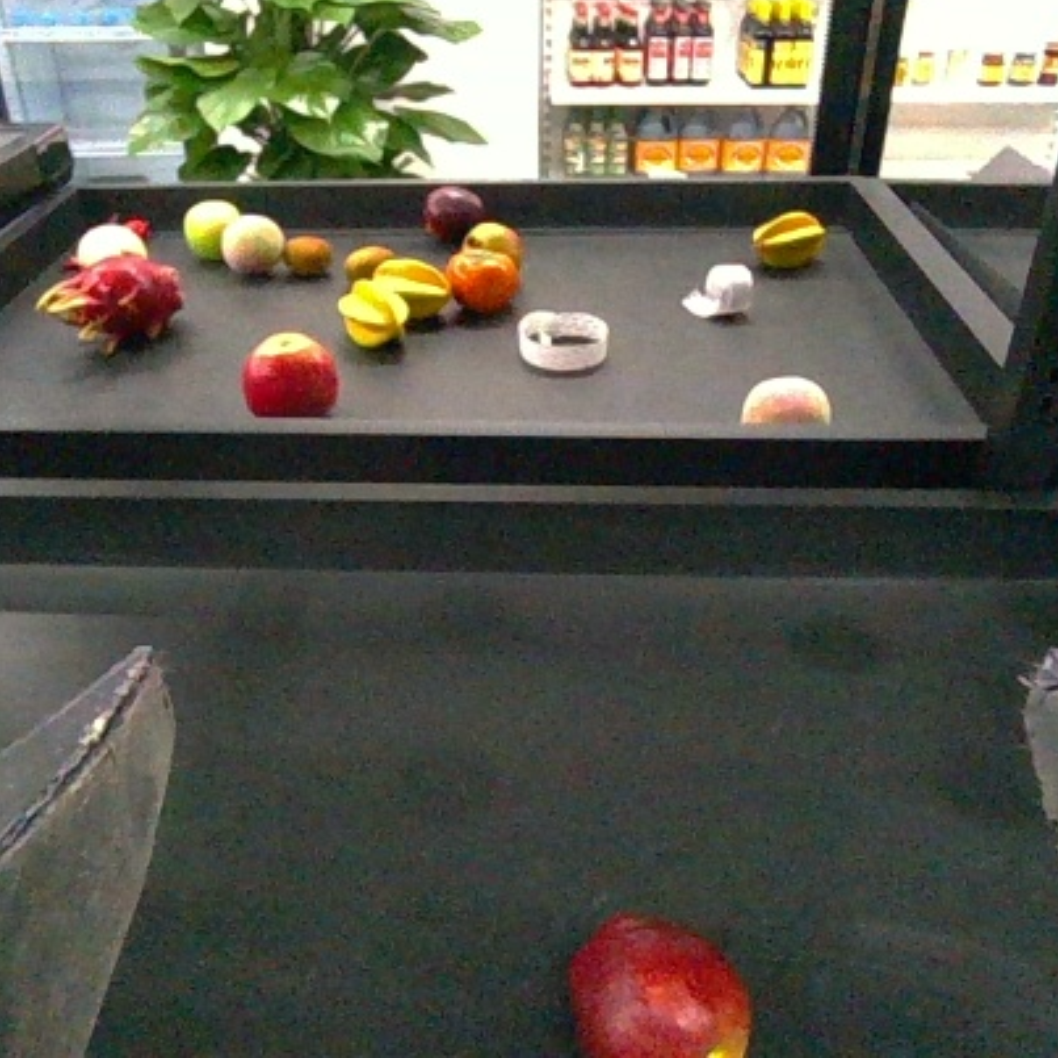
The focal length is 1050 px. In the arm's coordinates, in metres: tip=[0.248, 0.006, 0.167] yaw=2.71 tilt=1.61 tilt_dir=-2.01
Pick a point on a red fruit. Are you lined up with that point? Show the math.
Red fruit: pixel (660, 993)
Going straight down, the gripper lands: below the image
Error right in the image ≈ 0.059 m
Error up in the image ≈ 0.221 m
Image right, in the arm's axes = (cos(yaw), sin(yaw)) = (cos(2.71), sin(2.71)) = (-0.908, 0.418)
Image up, in the arm's axes = (-sin(yaw), cos(yaw)) = (-0.418, -0.908)
Move = error right · image right + error up · image up = 0.059 · (-0.908, 0.418) + 0.221 · (-0.418, -0.908) = (-0.146, -0.176) m
Target = tip + move = (0.248, 0.006) + (-0.146, -0.176) = (0.102, -0.170) m
Length of the move = √((-0.146)² + (-0.176)²) = 0.229 m
Lined up (within 0.02 m)? 0.229 ≥ 0.02, so no
